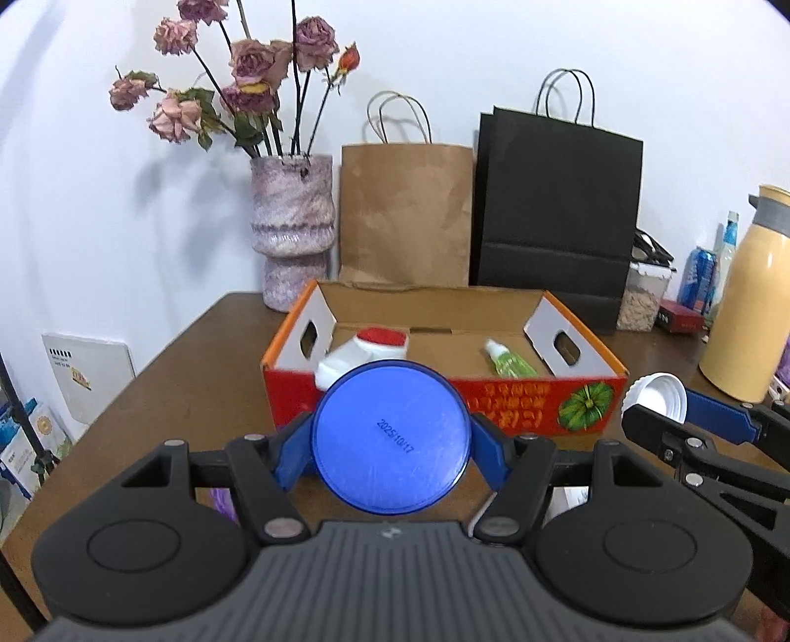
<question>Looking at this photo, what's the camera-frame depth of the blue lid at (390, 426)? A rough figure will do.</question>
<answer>0.14 m</answer>
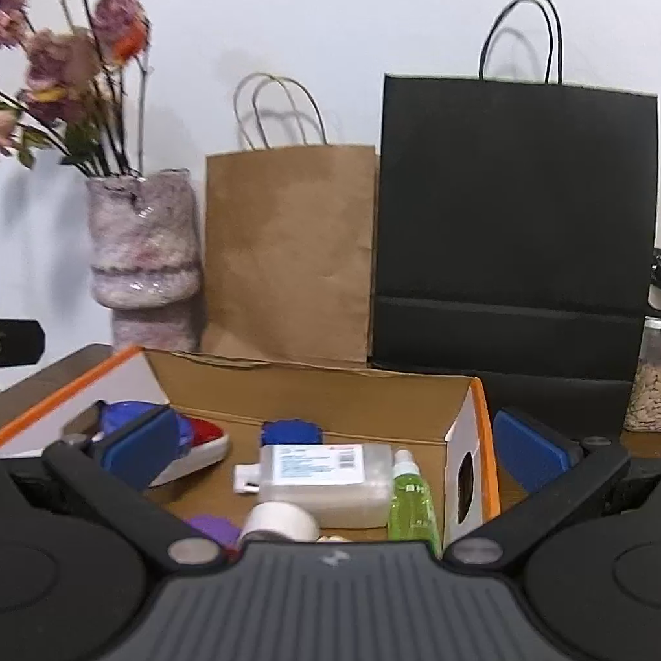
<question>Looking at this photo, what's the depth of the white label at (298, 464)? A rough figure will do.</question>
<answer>0.28 m</answer>
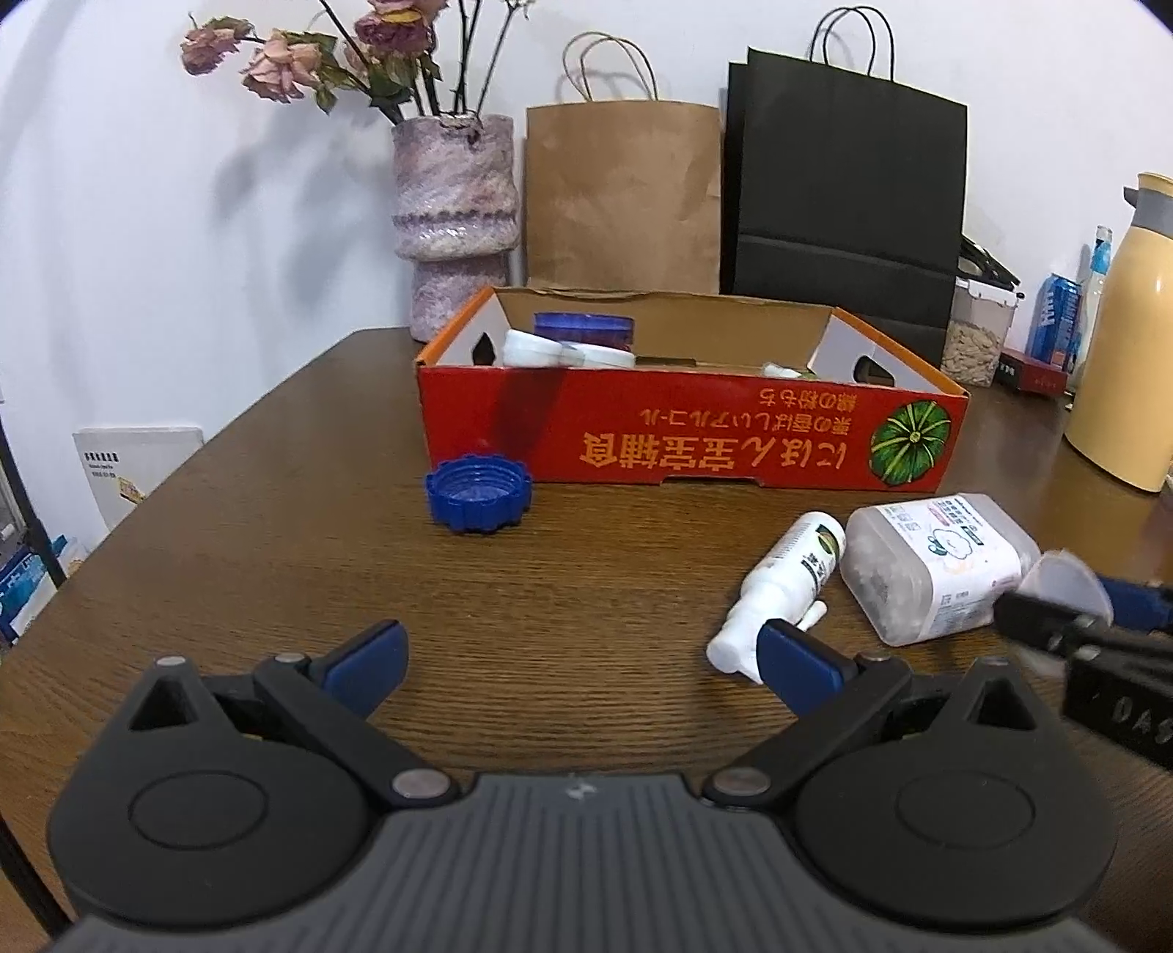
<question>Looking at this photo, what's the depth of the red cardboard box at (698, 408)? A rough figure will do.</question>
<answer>0.28 m</answer>
